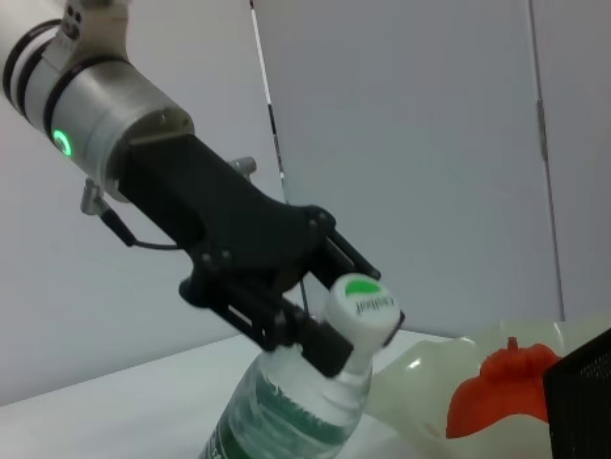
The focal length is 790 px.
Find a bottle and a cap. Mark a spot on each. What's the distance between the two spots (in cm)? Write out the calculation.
Bottle: pixel (289, 420), depth ~ 36.9 cm
Cap: pixel (361, 308), depth ~ 34.8 cm
Offset across the image ~ 6.1 cm
Depth offset = 36.9 - 34.8 = 2.1 cm
Straight-line distance = sqrt(offset across the image**2 + depth offset**2) = sqrt(6.1**2 + 2.1**2) = 6.5 cm
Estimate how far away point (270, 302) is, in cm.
34.1
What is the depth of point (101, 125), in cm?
36.0
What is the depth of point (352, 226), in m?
0.888
